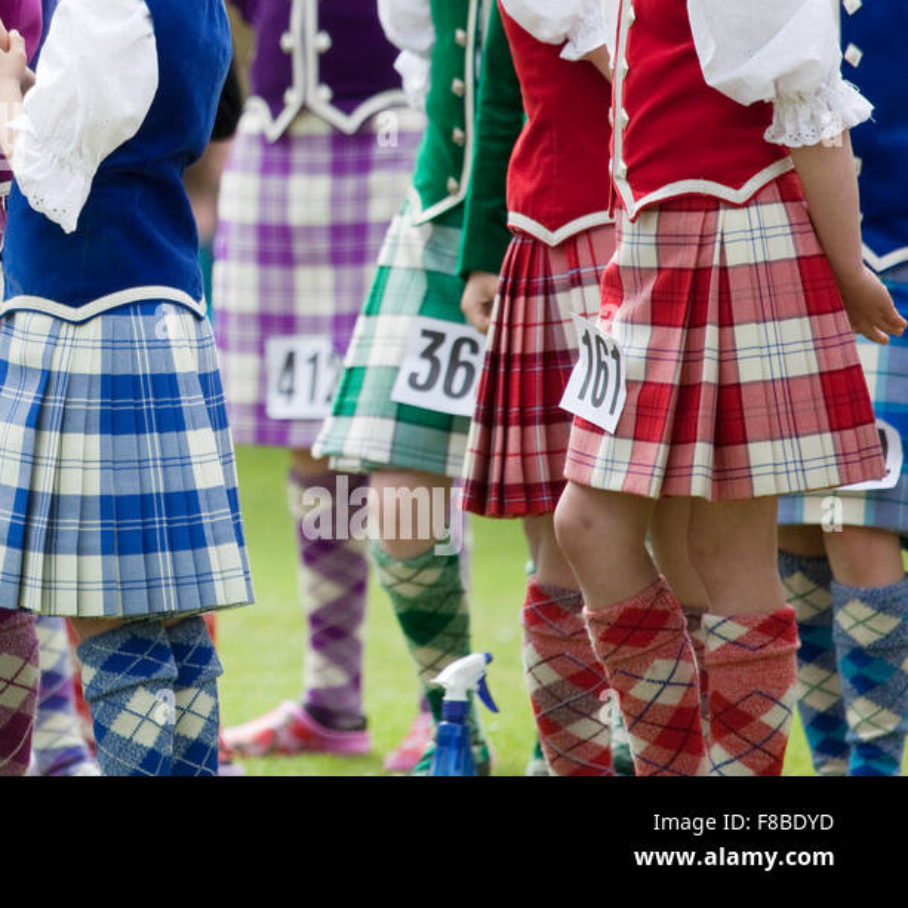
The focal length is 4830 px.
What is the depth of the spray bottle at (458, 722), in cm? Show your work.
Opposite edges: (471, 653), (455, 776)
Actual span ~ 15.2 cm
Span in pixels = sqrt((471 - 455)**2 + (776 - 653)**2) = 124 px
Depth = focal length * actual span / span in pixels = 4830 * 15.2 / 124 = 592.1 cm
